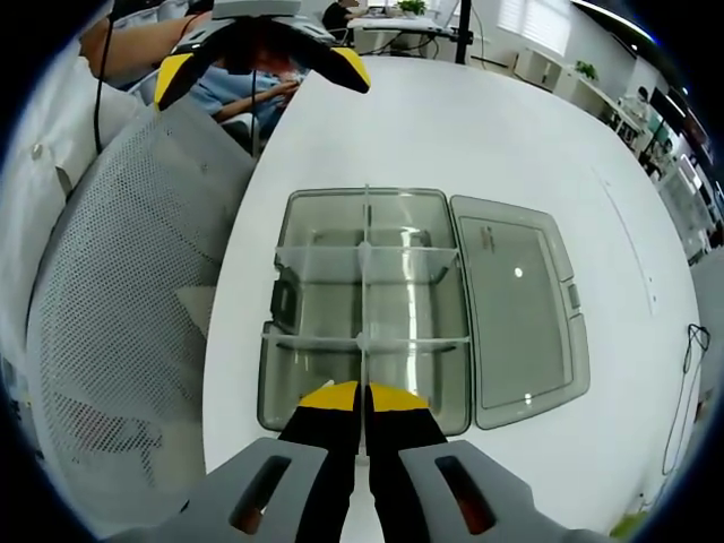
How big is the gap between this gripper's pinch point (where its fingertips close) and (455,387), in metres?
0.05

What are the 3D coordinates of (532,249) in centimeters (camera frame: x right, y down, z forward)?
(14.2, -2.3, 16.3)

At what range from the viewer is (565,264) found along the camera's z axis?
151 millimetres

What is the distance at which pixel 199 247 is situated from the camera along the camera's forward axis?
0.690 feet

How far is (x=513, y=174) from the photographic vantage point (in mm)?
233

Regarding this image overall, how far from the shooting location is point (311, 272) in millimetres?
168

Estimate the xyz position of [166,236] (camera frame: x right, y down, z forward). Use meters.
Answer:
(-0.193, -0.040, 0.176)

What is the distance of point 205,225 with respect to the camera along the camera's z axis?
21.4 centimetres

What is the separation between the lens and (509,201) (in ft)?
0.70

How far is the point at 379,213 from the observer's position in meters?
0.18

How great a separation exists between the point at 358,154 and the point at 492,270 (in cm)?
19.2

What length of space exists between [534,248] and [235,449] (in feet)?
0.96

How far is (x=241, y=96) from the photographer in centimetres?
64.5

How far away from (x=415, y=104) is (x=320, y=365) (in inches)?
15.11

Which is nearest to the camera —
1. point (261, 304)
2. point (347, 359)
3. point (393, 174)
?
point (347, 359)

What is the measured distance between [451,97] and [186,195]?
1.439 feet

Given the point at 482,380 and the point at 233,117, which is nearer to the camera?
the point at 482,380

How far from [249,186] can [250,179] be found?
25mm

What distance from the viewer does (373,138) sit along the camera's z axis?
261 millimetres

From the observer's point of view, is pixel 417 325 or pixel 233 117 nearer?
pixel 417 325

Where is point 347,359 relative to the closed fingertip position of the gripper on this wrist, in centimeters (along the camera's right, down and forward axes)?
(-1.4, -0.5, 3.4)

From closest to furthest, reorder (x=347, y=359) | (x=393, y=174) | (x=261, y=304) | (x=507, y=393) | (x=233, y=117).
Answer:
(x=507, y=393) < (x=347, y=359) < (x=261, y=304) < (x=393, y=174) < (x=233, y=117)

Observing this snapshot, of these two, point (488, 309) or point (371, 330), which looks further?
point (371, 330)

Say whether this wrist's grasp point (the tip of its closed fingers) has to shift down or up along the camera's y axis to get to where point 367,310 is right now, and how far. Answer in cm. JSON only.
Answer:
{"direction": "up", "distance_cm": 3.8}

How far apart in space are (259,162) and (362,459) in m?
0.33

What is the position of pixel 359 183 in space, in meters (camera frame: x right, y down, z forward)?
(-0.004, -0.093, 0.228)

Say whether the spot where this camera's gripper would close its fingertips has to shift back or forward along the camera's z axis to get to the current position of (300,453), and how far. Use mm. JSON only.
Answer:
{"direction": "back", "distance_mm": 72}
